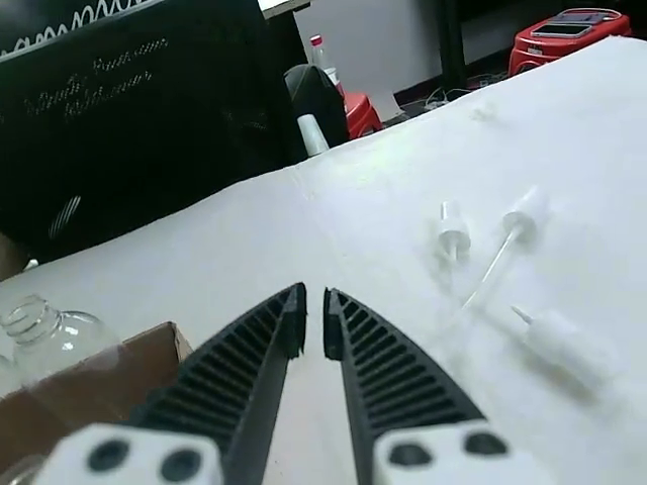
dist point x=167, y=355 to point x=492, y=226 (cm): 22.9
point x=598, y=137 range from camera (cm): 37.5
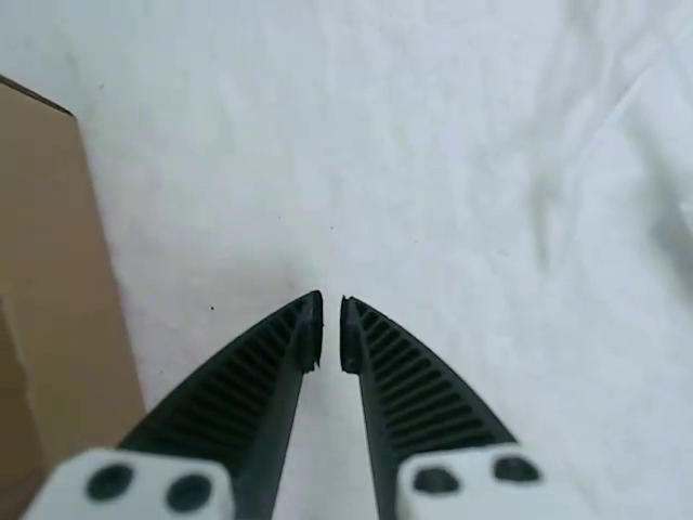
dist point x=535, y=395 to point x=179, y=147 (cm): 14.1
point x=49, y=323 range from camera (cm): 11.9
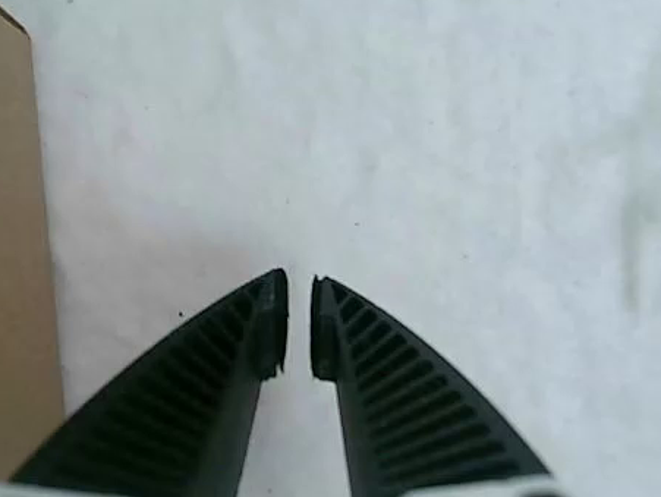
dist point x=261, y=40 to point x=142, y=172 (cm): 4.4
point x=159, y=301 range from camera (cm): 15.9
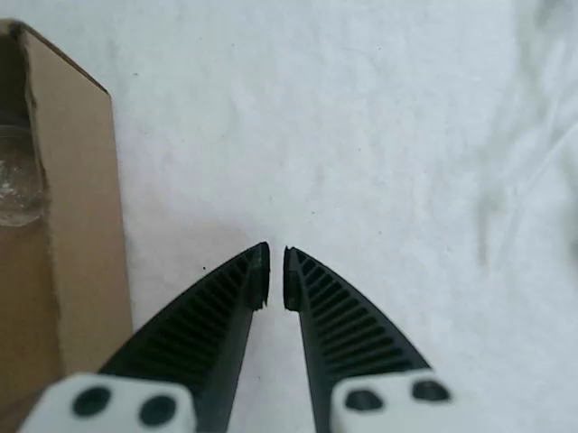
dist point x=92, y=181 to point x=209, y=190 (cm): 4.2
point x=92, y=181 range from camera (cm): 13.2
